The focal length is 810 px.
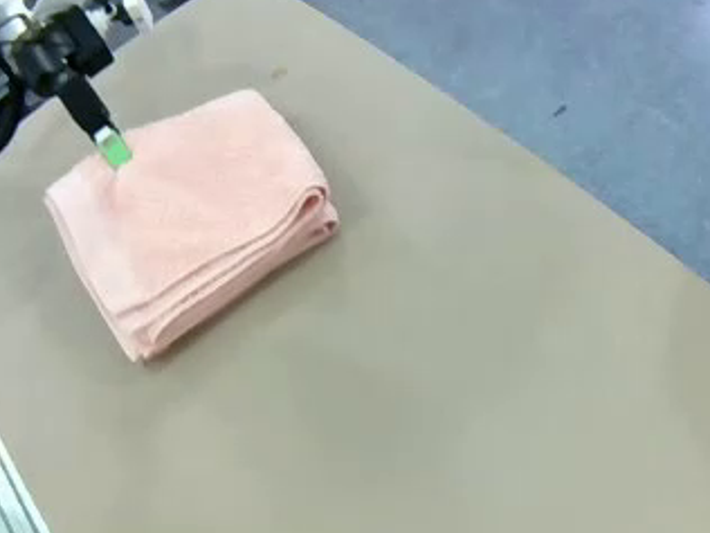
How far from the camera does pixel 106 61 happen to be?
0.807m

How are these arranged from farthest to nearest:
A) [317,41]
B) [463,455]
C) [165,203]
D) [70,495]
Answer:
[317,41] → [165,203] → [70,495] → [463,455]

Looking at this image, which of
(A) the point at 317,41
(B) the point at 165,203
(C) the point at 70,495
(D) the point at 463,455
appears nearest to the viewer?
(D) the point at 463,455

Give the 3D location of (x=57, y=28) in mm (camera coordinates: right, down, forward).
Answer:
(-305, -248, 773)

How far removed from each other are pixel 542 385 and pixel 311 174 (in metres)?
0.292

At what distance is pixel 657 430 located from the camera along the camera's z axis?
0.611m

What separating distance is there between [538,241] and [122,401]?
424 millimetres

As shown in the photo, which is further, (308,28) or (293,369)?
(308,28)

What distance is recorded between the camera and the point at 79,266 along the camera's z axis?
766mm

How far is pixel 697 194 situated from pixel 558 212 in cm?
120.8

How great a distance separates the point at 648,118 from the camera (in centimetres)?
196.2

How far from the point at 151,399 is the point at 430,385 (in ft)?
0.874

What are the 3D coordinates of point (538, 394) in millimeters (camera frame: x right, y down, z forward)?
(152, 105, 655)

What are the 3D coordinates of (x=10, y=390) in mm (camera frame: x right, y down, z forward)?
(-367, 120, 801)

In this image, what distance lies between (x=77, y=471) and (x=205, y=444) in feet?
0.448

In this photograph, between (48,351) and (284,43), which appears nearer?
(48,351)

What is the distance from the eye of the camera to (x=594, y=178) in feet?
6.187

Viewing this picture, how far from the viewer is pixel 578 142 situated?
6.443 feet

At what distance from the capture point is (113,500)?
0.696 meters

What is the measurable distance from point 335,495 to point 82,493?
25.0cm

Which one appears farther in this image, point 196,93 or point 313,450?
point 196,93

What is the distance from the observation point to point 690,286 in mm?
679

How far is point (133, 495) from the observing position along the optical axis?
0.695 m
